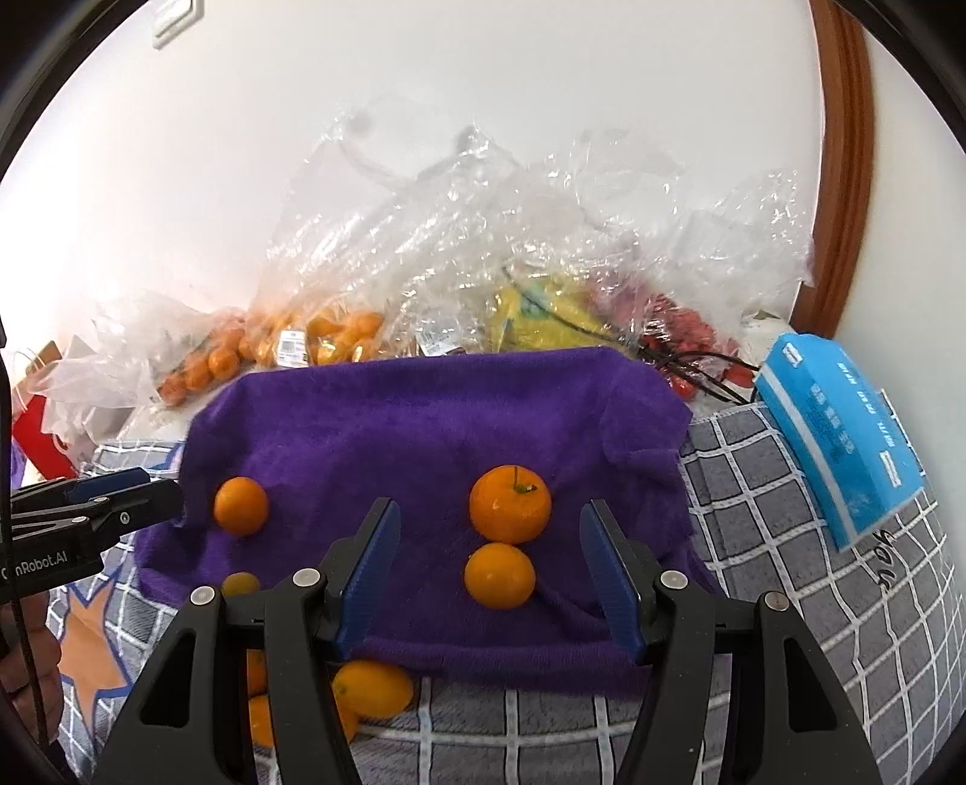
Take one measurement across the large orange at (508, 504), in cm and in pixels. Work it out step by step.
Real size ≈ 4.2 cm
Edge pixels: (469, 504), (550, 504)
Size in pixels = 550 - 469 = 81 px
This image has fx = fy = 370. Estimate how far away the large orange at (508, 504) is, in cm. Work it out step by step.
Distance = focal length * real size / size in pixels = 370 * 4.2 / 81 = 19.2 cm
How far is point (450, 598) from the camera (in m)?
0.18
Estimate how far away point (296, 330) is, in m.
0.33
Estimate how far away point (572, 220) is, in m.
0.23
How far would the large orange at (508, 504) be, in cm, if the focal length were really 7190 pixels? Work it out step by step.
Distance = focal length * real size / size in pixels = 7190 * 4.2 / 81 = 372.8 cm
